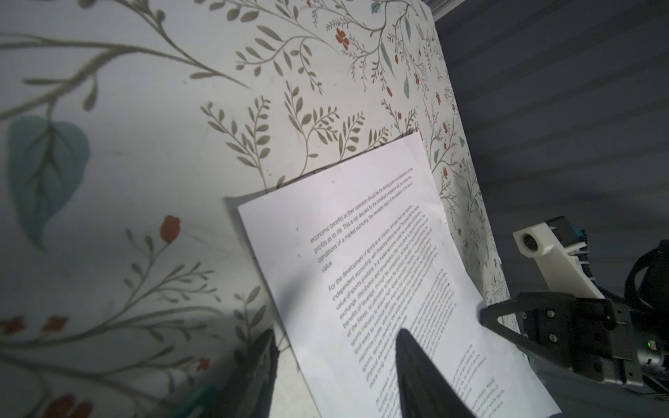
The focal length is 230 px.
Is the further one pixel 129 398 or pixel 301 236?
pixel 301 236

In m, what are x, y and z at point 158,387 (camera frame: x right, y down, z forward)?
(-0.053, 0.050, 0.071)

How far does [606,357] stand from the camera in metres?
0.204

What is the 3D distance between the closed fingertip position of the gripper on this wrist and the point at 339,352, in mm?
36

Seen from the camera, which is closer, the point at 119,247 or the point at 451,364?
the point at 119,247

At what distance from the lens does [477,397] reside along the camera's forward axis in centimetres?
23.3

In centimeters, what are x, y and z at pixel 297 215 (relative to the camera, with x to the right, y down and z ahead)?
(-1.9, 0.3, 12.0)

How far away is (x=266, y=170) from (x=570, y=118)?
52.1 cm

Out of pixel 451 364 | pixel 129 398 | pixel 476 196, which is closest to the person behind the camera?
pixel 129 398

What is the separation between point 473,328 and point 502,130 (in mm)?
362

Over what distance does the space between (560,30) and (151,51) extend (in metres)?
0.543

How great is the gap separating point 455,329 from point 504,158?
0.371m

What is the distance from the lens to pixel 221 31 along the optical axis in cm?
10.6

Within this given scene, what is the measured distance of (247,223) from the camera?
10.0cm

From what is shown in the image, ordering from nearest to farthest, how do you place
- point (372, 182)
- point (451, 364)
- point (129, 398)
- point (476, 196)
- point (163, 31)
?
point (129, 398)
point (163, 31)
point (372, 182)
point (451, 364)
point (476, 196)

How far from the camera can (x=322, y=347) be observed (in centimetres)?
11.7

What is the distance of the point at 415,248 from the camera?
20.8cm

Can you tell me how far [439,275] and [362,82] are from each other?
0.184m

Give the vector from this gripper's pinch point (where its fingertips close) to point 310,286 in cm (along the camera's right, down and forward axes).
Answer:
(-1.2, -1.5, 2.4)

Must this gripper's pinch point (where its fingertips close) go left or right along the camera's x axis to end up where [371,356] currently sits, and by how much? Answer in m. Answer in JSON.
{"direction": "right", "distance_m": 0.023}

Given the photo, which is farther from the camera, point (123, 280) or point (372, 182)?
point (372, 182)

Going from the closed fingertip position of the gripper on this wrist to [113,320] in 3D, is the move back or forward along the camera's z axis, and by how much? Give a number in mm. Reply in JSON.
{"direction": "back", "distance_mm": 28}

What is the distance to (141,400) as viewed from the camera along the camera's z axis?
0.068 meters

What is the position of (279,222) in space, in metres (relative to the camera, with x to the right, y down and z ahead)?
(-0.026, 0.006, 0.112)

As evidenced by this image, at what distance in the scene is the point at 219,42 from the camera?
4.11 inches

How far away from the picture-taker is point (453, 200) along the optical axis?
310 mm

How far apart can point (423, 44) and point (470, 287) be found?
0.309 meters
